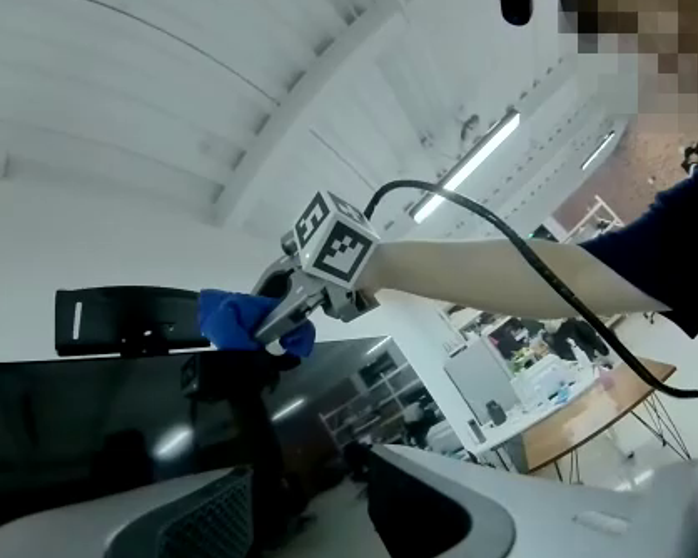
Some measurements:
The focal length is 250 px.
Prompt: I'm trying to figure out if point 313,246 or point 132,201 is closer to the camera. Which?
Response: Between point 313,246 and point 132,201, the one closer to the camera is point 313,246.

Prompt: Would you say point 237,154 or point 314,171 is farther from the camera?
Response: Of point 237,154 and point 314,171, the more distant from the viewpoint is point 314,171.

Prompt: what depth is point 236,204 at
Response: The camera is separated from point 236,204 by 4.2 ft.

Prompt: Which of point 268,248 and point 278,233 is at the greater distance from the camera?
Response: Depth comparison of point 268,248 and point 278,233: the farther is point 278,233.

